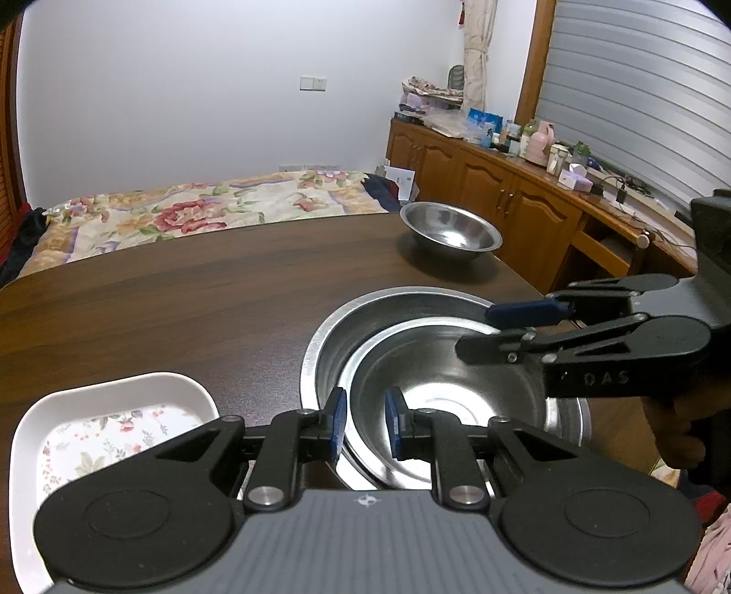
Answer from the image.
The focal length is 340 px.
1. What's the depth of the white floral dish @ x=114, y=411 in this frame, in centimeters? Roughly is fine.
17 centimeters
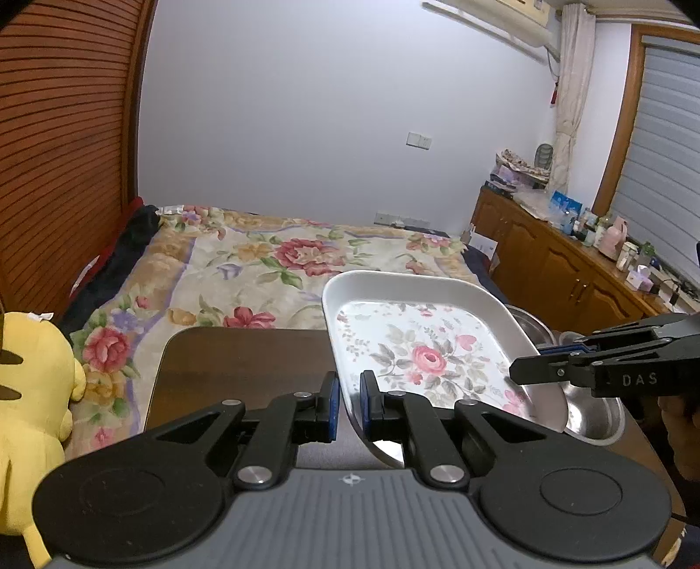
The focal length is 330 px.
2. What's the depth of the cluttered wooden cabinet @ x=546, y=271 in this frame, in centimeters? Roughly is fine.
161 centimeters
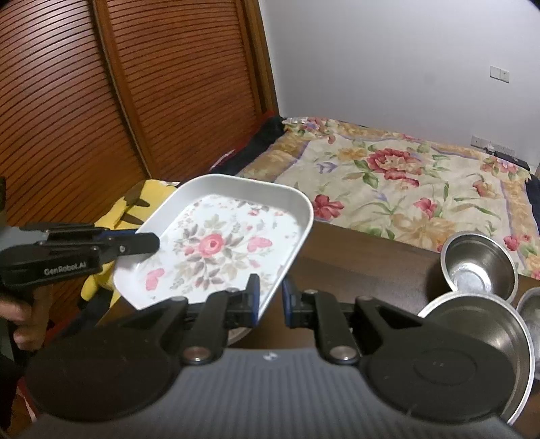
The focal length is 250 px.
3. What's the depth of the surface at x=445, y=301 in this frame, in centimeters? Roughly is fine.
20 centimeters
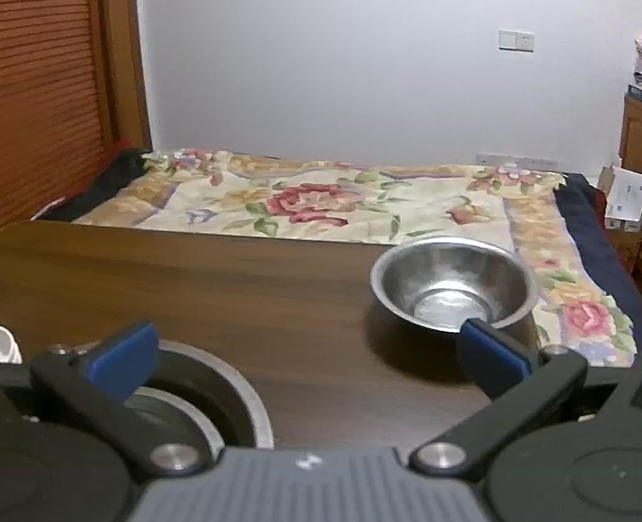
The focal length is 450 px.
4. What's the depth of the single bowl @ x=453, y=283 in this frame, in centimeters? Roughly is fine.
39 centimeters
